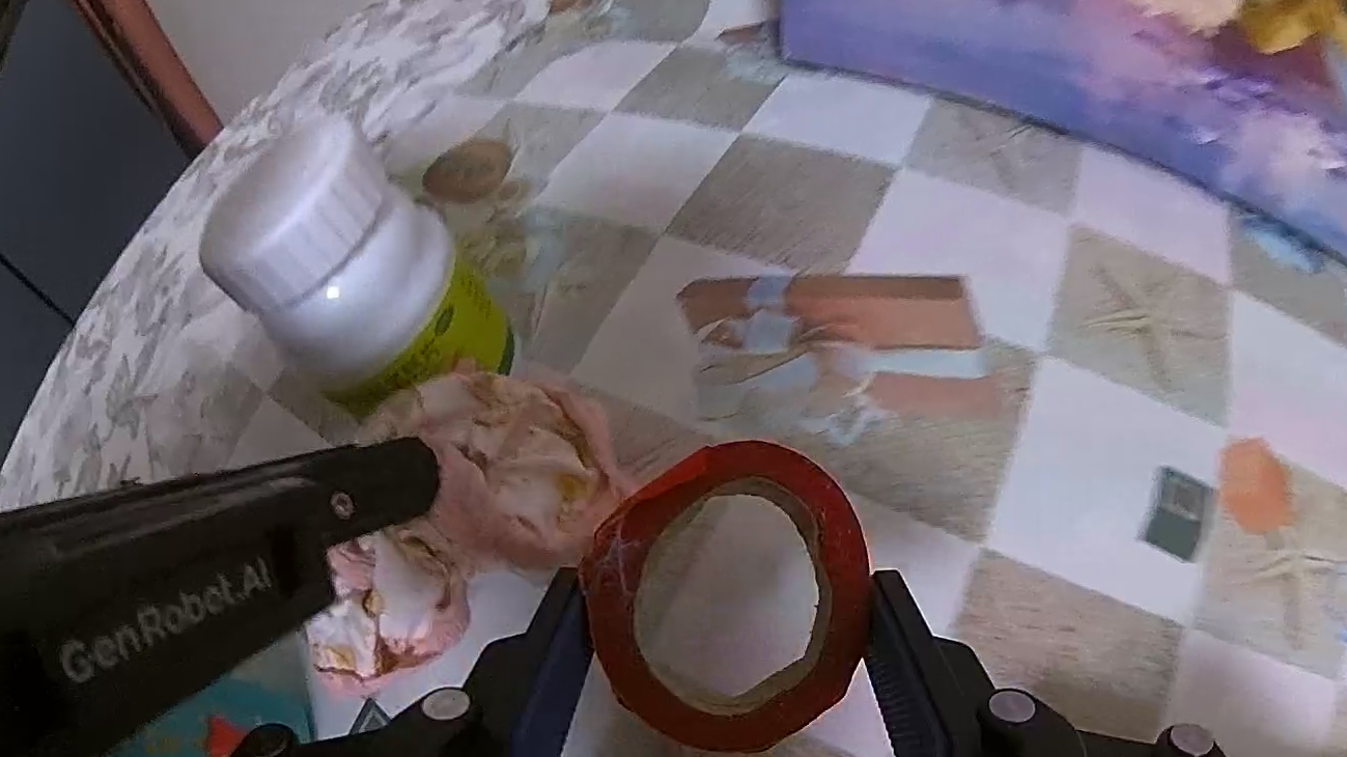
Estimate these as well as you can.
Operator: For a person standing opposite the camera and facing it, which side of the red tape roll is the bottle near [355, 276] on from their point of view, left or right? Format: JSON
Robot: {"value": "right"}
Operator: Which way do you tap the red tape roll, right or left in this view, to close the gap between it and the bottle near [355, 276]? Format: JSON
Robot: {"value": "left"}
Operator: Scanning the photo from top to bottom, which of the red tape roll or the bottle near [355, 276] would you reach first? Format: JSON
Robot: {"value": "the bottle"}
